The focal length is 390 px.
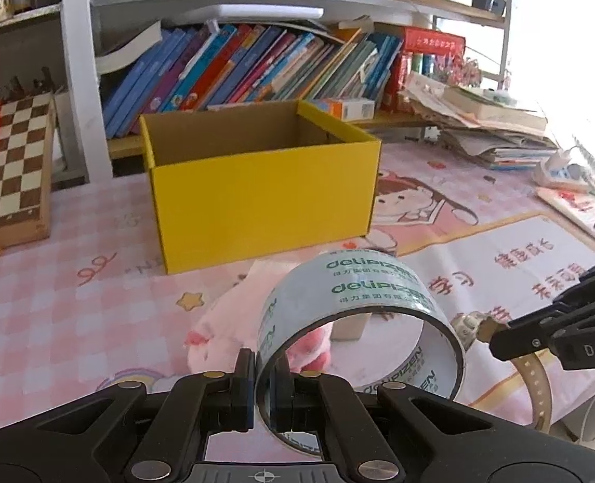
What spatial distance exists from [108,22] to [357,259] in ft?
2.692

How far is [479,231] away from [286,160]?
0.294 m

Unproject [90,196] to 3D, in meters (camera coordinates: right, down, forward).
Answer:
(-0.309, -0.072, 0.522)

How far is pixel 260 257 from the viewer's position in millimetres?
411

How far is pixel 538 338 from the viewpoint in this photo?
0.168m

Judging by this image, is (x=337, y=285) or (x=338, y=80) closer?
(x=337, y=285)

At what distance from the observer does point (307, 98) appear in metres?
0.754

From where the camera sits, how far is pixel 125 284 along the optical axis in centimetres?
36.2

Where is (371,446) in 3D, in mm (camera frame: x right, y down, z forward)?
(15, 38, 65)

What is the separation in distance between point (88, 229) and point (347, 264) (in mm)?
417

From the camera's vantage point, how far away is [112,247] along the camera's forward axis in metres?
0.414

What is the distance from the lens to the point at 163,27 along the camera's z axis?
1.980 ft

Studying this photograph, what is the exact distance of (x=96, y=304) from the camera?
0.335 meters

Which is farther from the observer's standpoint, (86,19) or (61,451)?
(86,19)

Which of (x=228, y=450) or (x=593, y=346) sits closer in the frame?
(x=593, y=346)

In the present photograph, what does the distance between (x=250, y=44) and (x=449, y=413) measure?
0.712 meters

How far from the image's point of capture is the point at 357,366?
0.969 feet

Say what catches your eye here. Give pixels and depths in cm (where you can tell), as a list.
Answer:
- clear tape roll (356, 307)
- open yellow box (260, 188): 36.7 cm
- chessboard (5, 175): 40.9 cm
